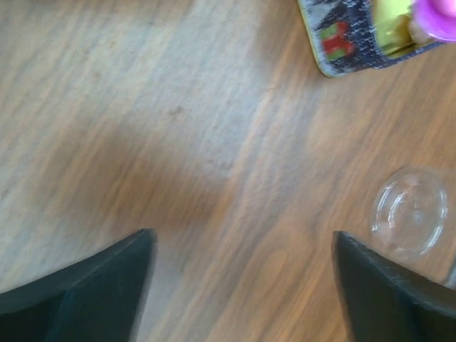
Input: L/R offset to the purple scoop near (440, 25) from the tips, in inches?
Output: right: 3.6 inches
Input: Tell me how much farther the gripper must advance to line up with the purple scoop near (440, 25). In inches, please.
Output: ~3.0 inches
